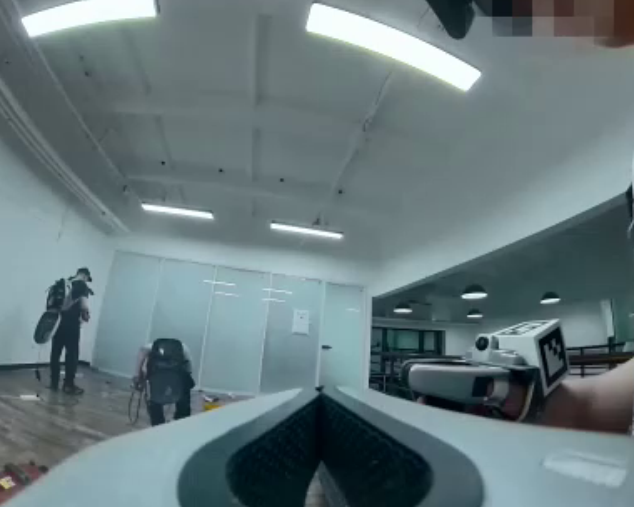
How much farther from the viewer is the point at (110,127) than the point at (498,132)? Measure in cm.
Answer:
~49 centimetres.
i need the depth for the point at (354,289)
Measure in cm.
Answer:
~520 centimetres.
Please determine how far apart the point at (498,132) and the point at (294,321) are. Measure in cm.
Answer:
~438 centimetres.
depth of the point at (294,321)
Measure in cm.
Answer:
~471 centimetres.
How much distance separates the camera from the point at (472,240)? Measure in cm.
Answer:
~290 centimetres.
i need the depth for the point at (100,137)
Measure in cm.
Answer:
~308 centimetres.
